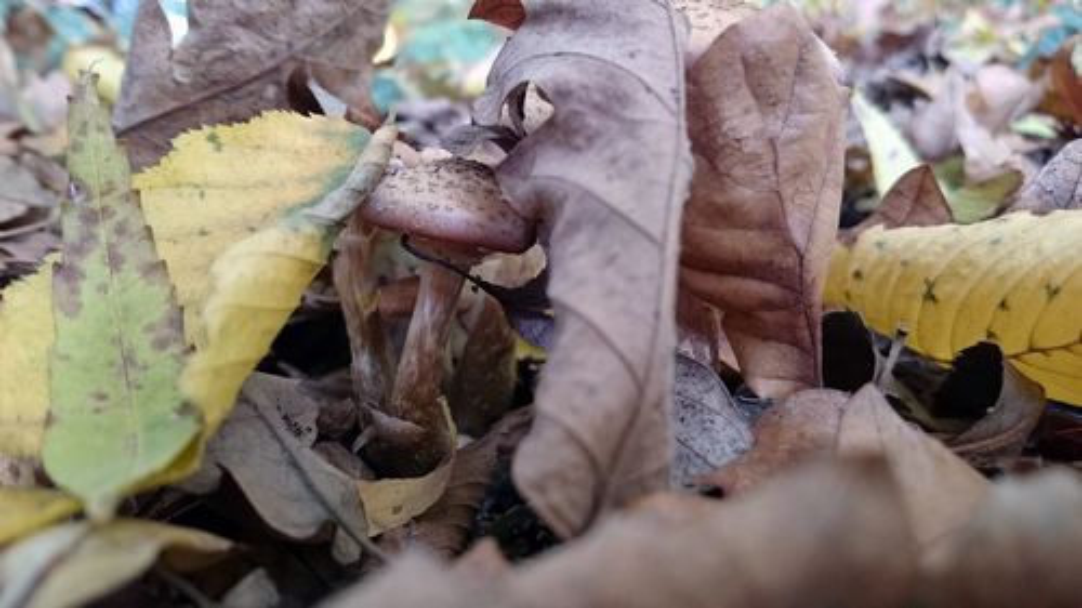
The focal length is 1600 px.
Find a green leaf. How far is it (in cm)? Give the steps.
Position in the image: (109, 329)
Edges: (91, 74), (109, 516)
Size in the image = √((109 − 91)² + (516 − 74)²) = 442 px
Actual size ≈ 8.8 cm
Depth = focal length × actual size ÷ size in the image = 1600 × 8.8 ÷ 442 = 31.9 cm
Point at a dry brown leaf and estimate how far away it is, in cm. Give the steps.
Position in the image: (767, 193)
Edges: (767, 11), (771, 397)
Size in the image = √((771 − 767)² + (397 − 11)²) = 386 px
Actual size ≈ 8.7 cm
Depth = focal length × actual size ÷ size in the image = 1600 × 8.7 ÷ 386 = 36.1 cm
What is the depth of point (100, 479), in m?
0.285
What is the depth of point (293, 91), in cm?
45.2
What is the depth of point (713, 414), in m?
0.345
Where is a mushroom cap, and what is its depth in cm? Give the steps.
Position in the image: (449, 206)
Edges: (375, 191), (531, 226)
Size in the image = √((531 − 375)² + (226 − 191)²) = 160 px
Actual size ≈ 3.5 cm
Depth = focal length × actual size ÷ size in the image = 1600 × 3.5 ÷ 160 = 35.0 cm
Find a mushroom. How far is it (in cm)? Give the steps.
Position in the image: (444, 243)
Edges: (401, 474), (457, 159)
Size in the image = √((457 − 401)² + (474 − 159)²) = 320 px
Actual size ≈ 7.3 cm
Depth = focal length × actual size ÷ size in the image = 1600 × 7.3 ÷ 320 = 36.5 cm
